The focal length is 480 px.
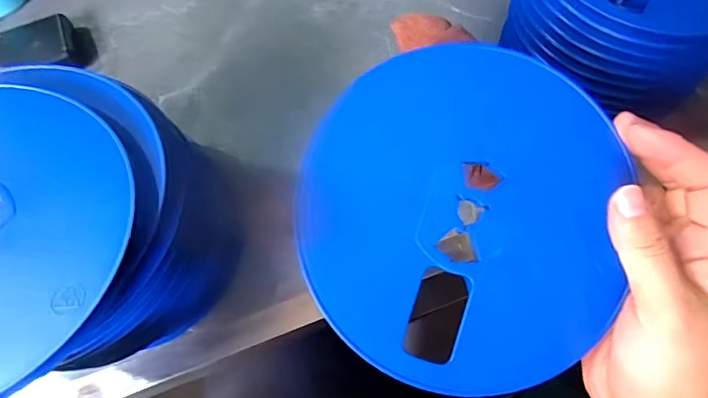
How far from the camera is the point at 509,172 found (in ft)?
0.802

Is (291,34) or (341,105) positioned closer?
(341,105)

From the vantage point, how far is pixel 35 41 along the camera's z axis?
1.619ft

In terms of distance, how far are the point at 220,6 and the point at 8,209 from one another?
13.99 inches

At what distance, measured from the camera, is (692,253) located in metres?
0.208

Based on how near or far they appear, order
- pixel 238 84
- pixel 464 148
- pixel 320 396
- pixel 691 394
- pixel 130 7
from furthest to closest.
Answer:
pixel 130 7
pixel 238 84
pixel 320 396
pixel 464 148
pixel 691 394

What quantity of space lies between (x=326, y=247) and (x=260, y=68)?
30.5cm

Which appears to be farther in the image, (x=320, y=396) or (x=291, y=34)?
(x=291, y=34)

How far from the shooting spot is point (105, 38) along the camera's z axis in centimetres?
51.0

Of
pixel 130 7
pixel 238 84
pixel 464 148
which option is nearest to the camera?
pixel 464 148

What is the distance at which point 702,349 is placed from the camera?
0.189 meters

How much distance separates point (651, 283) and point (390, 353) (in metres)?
0.119

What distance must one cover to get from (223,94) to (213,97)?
0.010 meters

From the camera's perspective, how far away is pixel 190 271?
31.9 cm

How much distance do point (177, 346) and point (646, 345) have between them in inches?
12.28

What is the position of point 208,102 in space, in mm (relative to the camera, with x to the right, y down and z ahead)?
(-143, -95, 473)

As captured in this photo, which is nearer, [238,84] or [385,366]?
[385,366]

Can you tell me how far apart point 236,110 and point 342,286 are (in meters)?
0.286

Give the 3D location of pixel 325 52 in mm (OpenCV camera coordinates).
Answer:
(-29, -151, 488)

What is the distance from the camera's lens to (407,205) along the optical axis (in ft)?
0.790

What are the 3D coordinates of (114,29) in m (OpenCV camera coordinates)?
(-0.256, -0.182, 0.516)

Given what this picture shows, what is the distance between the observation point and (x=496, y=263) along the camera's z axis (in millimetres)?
239

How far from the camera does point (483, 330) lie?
0.233m
